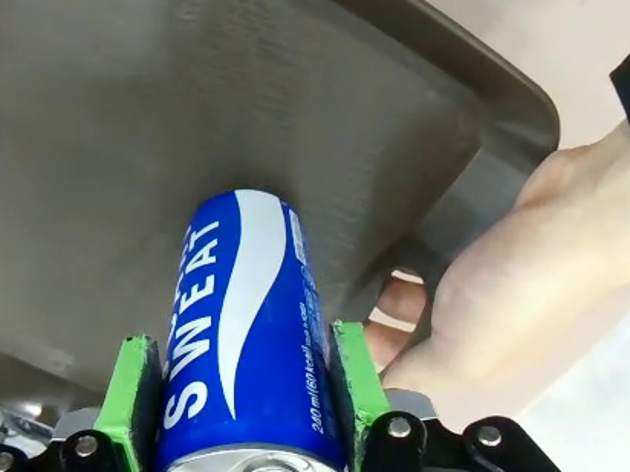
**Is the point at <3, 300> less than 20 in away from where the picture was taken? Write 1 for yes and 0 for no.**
1

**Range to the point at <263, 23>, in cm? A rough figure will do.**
Approx. 19 cm

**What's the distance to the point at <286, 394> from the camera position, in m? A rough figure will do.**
Approx. 0.12 m

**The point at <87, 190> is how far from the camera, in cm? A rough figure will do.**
Approx. 22 cm

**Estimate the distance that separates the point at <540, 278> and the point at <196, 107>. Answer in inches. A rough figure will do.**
Approx. 6 in

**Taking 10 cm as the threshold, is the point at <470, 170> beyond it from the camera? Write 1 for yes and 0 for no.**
1

